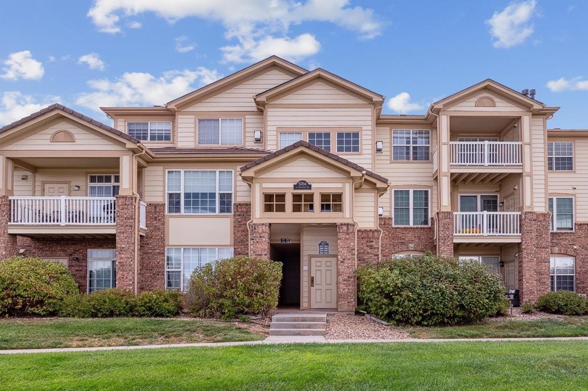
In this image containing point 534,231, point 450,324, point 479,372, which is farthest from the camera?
point 534,231

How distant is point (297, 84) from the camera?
22.9m

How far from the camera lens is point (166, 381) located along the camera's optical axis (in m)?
9.23

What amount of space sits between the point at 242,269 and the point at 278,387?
8700mm

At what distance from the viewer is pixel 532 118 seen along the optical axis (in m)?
22.8

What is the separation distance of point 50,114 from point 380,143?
12056 mm

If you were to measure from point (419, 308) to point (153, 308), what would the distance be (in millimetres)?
7948

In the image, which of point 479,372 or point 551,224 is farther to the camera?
point 551,224

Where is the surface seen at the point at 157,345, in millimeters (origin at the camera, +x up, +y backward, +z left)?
(-3348, -13453, 3030)

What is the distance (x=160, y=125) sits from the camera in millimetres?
24521

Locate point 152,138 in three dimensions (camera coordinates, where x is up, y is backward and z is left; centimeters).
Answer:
(234, -2452, 573)

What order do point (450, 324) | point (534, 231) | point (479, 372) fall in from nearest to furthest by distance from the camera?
point (479, 372) < point (450, 324) < point (534, 231)

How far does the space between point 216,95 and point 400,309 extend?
39.6ft

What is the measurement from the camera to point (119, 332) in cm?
1473

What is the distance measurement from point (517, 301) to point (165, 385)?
16.6 meters

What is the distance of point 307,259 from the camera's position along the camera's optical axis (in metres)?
20.5

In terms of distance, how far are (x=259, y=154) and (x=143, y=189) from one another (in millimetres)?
4460

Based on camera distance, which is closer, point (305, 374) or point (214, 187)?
point (305, 374)

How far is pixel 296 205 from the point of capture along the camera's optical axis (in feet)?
63.9

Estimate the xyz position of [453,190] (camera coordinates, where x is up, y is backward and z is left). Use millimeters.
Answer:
(223, -24215, -6576)

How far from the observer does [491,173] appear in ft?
73.3

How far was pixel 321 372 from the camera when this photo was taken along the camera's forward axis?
9.62 metres

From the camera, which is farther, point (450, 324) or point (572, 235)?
point (572, 235)
